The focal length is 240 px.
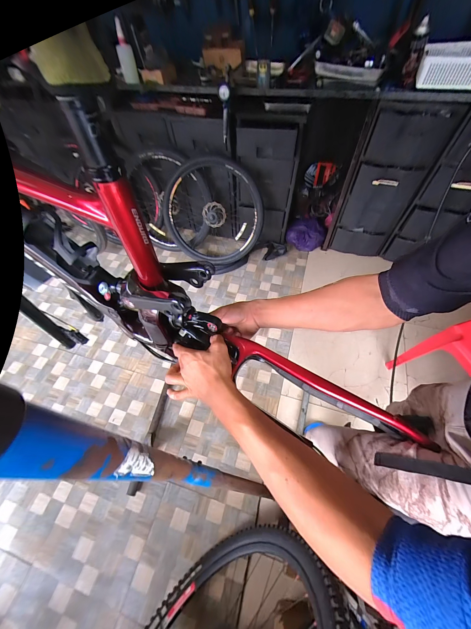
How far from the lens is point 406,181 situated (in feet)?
3.812

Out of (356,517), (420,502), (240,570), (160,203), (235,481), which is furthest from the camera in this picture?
(160,203)

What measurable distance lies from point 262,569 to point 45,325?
118.1 cm

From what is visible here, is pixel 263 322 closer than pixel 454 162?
Yes

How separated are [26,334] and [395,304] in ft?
6.280

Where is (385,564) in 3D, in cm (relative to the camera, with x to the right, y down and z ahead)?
(11.9, 19.8, 18.7)

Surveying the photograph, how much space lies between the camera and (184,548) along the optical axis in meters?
0.901

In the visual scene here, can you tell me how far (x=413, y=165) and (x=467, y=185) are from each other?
262mm

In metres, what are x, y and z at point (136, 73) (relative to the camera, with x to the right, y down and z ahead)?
(-0.519, -1.260, 1.234)

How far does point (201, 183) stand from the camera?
4.727 feet

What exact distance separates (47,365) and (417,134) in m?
2.180

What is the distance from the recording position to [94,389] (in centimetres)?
126.1

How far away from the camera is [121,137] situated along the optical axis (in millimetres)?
1420

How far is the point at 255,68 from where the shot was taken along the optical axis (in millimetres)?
1097

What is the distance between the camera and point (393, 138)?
3.479ft

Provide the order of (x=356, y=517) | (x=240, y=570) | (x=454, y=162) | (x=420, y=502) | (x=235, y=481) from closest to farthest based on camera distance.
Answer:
(x=356, y=517) < (x=420, y=502) < (x=235, y=481) < (x=240, y=570) < (x=454, y=162)

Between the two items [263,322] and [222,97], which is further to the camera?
[222,97]

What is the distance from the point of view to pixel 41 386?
1278mm

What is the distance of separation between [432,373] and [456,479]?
3.713ft

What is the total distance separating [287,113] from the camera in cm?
111.9

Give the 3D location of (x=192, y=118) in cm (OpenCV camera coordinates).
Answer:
(-21.9, -101.0, 121.2)

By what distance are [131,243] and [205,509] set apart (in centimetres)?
111.4

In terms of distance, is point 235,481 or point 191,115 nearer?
point 235,481
